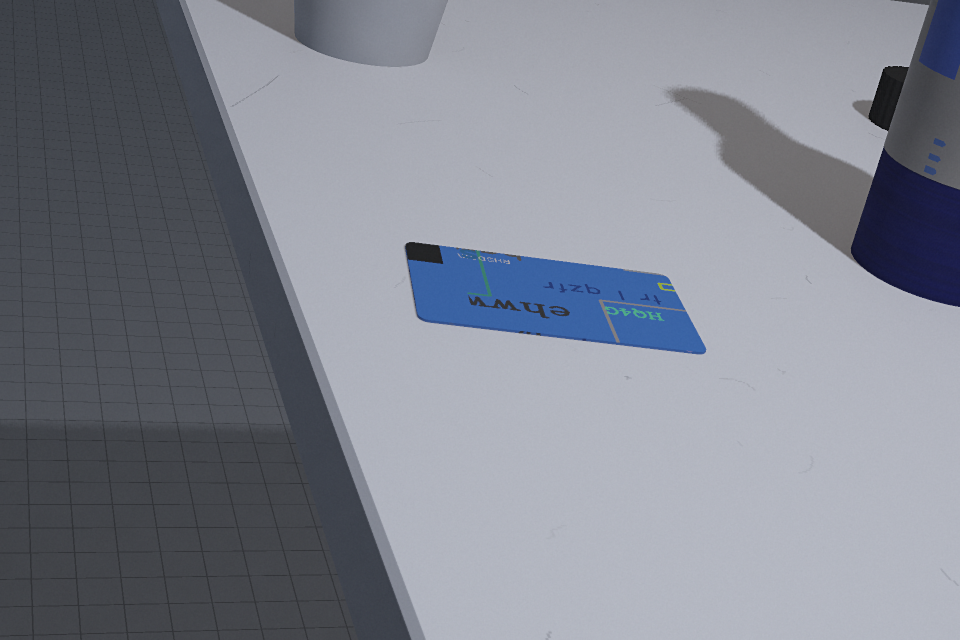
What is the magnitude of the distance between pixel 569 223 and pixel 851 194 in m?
0.148

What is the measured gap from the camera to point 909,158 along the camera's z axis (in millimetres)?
503

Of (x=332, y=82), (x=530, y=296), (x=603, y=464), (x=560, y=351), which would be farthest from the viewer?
(x=332, y=82)

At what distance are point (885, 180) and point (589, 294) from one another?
127mm

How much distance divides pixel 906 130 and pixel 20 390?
177.3cm

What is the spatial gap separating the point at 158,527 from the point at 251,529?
0.116m

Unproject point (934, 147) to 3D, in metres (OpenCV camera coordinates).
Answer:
(0.150, -0.057, 0.494)

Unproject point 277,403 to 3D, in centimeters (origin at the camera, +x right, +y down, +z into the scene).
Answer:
(-29.6, 12.2, 218.8)

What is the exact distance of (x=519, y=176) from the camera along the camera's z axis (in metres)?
0.543

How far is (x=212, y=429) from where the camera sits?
2.090 meters

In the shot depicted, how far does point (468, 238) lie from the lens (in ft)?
1.578

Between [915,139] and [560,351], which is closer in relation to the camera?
[560,351]

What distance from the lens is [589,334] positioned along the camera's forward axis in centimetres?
43.1

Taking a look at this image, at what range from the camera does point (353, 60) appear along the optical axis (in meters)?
0.629

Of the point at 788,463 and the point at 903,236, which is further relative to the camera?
the point at 903,236

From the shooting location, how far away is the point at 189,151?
3.021 m

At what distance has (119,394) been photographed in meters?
2.127

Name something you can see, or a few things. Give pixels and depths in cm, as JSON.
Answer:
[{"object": "card", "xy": [549, 298], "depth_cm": 44.9}]
